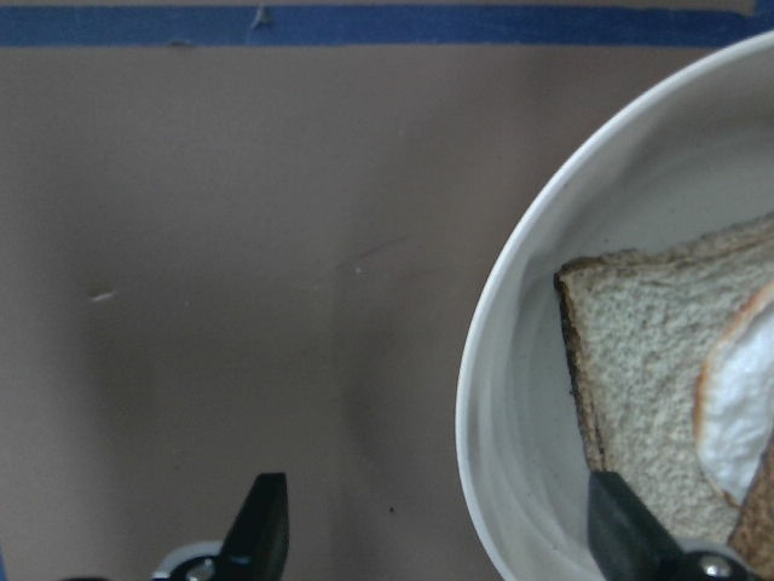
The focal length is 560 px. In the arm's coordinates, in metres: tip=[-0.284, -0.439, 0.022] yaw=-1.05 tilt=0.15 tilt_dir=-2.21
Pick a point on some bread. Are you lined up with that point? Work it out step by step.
Bread: at (646, 315)
Where the gripper would land: (424, 450)
Error right in the image ≈ 0.060 m
Error up in the image ≈ 0.050 m
Image right, in the arm's axes = (cos(yaw), sin(yaw)) = (cos(-1.05), sin(-1.05)) = (0.498, -0.867)
Image up, in the arm's axes = (-sin(yaw), cos(yaw)) = (0.867, 0.498)
Move = error right · image right + error up · image up = 0.060 · (0.498, -0.867) + 0.050 · (0.867, 0.498) = (0.073, -0.027) m
Goal = tip + move = (-0.284, -0.439) + (0.073, -0.027) = (-0.211, -0.466) m
Distance to move = √(0.073² + (-0.027)²) = 0.078 m
Lined up (within 0.02 m)? 0.078 ≥ 0.02, so no
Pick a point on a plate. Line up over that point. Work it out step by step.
Plate: at (679, 168)
Where the gripper would land: (424, 450)
Error right in the image ≈ 0.075 m
Error up in the image ≈ 0.088 m
Image right, in the arm's axes = (cos(yaw), sin(yaw)) = (cos(-1.05), sin(-1.05)) = (0.498, -0.867)
Image up, in the arm's axes = (-sin(yaw), cos(yaw)) = (0.867, 0.498)
Move = error right · image right + error up · image up = 0.075 · (0.498, -0.867) + 0.088 · (0.867, 0.498) = (0.114, -0.021) m
Goal = tip + move = (-0.284, -0.439) + (0.114, -0.021) = (-0.170, -0.460) m
Distance to move = √(0.114² + (-0.021)²) = 0.116 m
Lined up before moving (within 0.02 m)? 0.116 ≥ 0.02, so no
